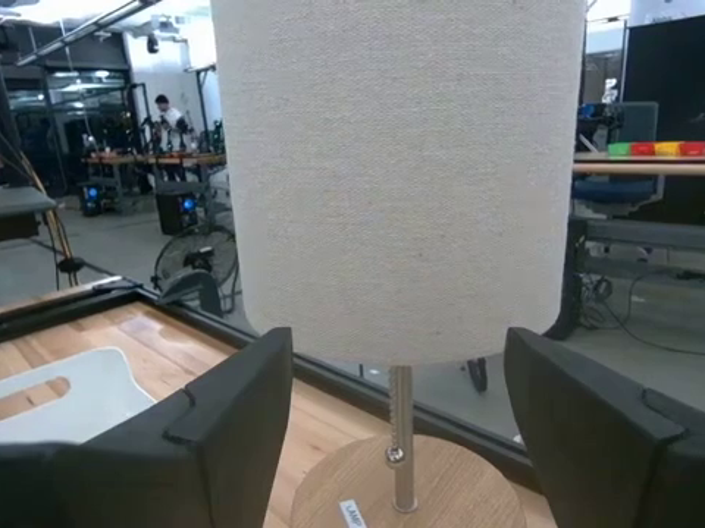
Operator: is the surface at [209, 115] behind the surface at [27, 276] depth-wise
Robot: yes
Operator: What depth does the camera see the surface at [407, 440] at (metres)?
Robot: 0.26 m
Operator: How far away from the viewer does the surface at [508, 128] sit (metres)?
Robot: 0.17 m
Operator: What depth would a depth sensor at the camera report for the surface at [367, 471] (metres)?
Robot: 0.33 m
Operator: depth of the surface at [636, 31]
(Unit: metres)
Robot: 2.67 m
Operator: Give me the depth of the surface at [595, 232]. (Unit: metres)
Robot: 2.02 m
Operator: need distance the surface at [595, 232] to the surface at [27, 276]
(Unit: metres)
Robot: 3.55 m
